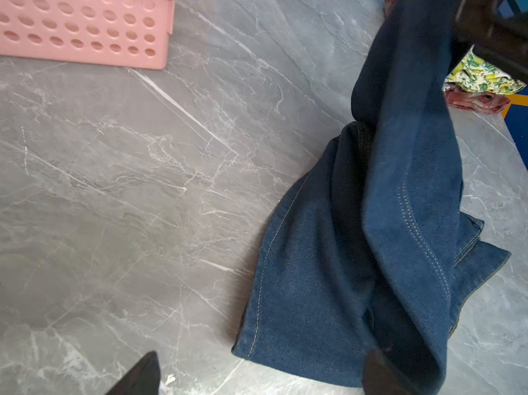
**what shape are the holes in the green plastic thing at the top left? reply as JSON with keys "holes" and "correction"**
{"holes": "oval", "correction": "the plastic thing at the top left is pink, not green"}

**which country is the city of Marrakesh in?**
Morocco

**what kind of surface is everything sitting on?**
It's a grey, marble-look surface with white veins.

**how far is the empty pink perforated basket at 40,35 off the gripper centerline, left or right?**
0.182 meters left

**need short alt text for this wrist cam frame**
Dark blue denim being lifted off a grey marbled surface, with part of a pink perforated basket at the top left.

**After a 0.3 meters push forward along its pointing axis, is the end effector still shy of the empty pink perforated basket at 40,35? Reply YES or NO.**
NO

